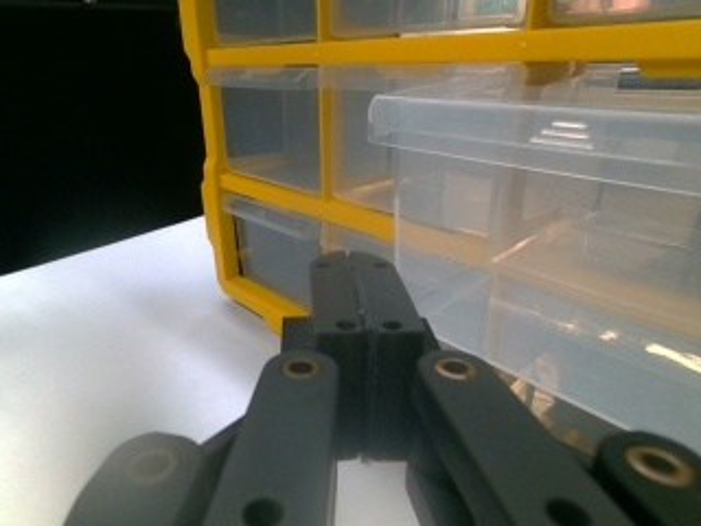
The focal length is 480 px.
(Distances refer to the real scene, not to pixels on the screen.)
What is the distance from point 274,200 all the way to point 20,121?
0.510 m

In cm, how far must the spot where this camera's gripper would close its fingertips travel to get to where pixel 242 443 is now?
5.9

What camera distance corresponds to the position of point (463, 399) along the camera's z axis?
0.217ft

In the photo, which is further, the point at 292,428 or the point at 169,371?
the point at 169,371

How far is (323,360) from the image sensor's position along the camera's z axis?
0.075 meters

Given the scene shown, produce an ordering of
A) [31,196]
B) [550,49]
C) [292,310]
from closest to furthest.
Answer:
1. [550,49]
2. [292,310]
3. [31,196]

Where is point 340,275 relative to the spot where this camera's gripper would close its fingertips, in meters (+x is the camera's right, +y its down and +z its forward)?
(-0.001, -0.006, 0.003)

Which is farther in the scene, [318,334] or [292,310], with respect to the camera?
[292,310]

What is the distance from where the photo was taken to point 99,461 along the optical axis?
0.257 metres

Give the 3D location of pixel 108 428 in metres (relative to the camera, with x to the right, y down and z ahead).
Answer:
(-0.150, 0.103, 0.280)

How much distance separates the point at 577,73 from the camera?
0.195 meters

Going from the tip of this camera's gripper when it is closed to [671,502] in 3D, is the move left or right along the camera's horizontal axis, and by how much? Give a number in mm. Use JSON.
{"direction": "right", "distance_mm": 35}

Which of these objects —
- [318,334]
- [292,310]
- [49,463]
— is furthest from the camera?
[292,310]

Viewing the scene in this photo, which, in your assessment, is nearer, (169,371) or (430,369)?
(430,369)

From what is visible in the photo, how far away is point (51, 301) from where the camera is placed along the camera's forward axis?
429mm

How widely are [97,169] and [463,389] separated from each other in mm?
765

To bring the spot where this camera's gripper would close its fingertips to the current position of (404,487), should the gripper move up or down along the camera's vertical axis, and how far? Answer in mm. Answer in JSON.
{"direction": "down", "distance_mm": 107}

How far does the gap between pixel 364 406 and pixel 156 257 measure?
0.496m

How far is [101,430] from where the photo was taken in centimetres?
27.9

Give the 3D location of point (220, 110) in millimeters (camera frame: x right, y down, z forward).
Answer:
(-103, -120, 366)

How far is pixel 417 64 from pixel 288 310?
20.4 centimetres

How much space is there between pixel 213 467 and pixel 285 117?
28.5 cm

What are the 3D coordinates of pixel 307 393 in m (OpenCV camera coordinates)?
(-0.006, 0.018, 0.067)

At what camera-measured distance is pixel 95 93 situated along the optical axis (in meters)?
0.672

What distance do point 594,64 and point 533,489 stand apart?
0.184m

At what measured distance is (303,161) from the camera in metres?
0.312

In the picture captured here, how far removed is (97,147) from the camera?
0.691 meters
